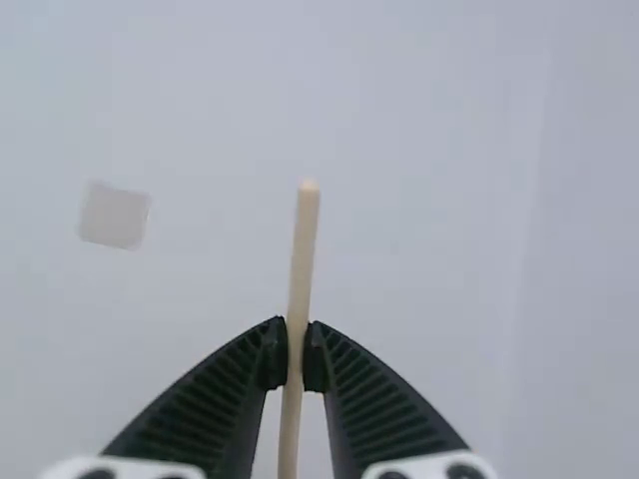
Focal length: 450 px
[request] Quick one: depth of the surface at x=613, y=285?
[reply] about 48.2 cm
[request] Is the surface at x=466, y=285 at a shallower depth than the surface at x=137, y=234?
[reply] nope
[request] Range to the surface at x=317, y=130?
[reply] about 49.5 cm
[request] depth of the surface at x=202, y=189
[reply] about 46.5 cm
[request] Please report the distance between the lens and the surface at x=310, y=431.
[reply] about 49.9 cm
